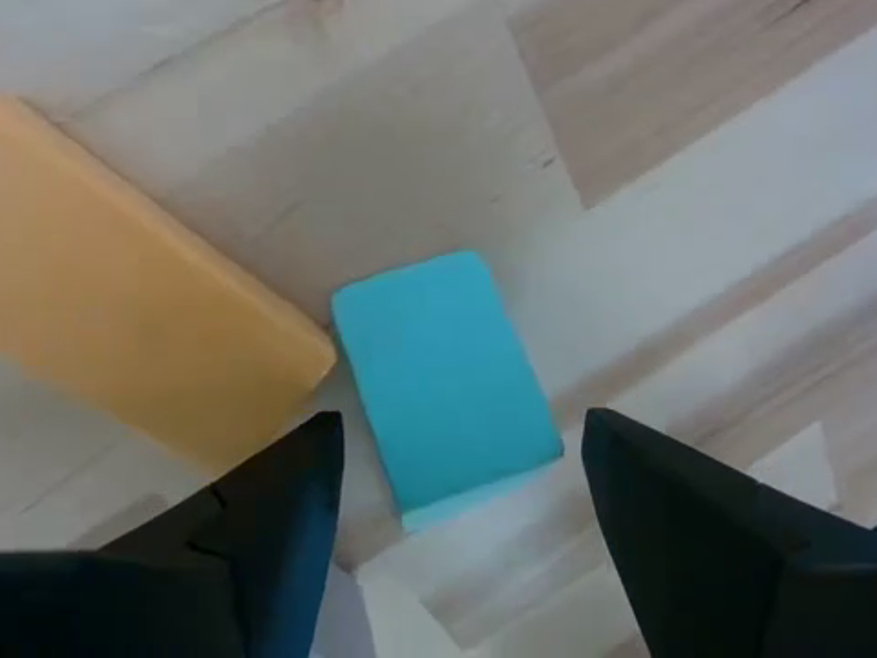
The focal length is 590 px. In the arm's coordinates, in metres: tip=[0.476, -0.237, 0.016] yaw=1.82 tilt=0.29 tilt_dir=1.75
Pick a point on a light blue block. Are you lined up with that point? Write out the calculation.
Light blue block: pixel (452, 395)
Where the gripper would land: (462, 438)
Gap right in the image ≈ -0.004 m
Gap up in the image ≈ 0.011 m
Image right, in the arm's axes = (cos(yaw), sin(yaw)) = (cos(1.82), sin(1.82)) = (-0.247, 0.969)
Image up, in the arm's axes = (-sin(yaw), cos(yaw)) = (-0.969, -0.247)
Move = gap right · image right + gap up · image up = -0.004 · (-0.247, 0.969) + 0.011 · (-0.969, -0.247) = (-0.010, -0.007) m
New position = tip + move = (0.476, -0.237) + (-0.010, -0.007) = (0.466, -0.244) m
Length of the move = √((-0.010)² + (-0.007)²) = 0.012 m
Lined up (within 0.02 m)? 0.012 < 0.02, so yes
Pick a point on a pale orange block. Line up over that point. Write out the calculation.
Pale orange block: pixel (19, 244)
Where the gripper would land: (462, 438)
Gap right in the image ≈ -0.065 m
Gap up in the image ≈ 0.040 m
Image right, in the arm's axes = (cos(yaw), sin(yaw)) = (cos(1.82), sin(1.82)) = (-0.247, 0.969)
Image up, in the arm's axes = (-sin(yaw), cos(yaw)) = (-0.969, -0.247)
Move = gap right · image right + gap up · image up = -0.065 · (-0.247, 0.969) + 0.040 · (-0.969, -0.247) = (-0.023, -0.073) m
New position = tip + move = (0.476, -0.237) + (-0.023, -0.073) = (0.453, -0.310) m
Length of the move = √((-0.023)² + (-0.073)²) = 0.077 m
Lined up before moving (within 0.02 m)? 0.077 ≥ 0.02, so no
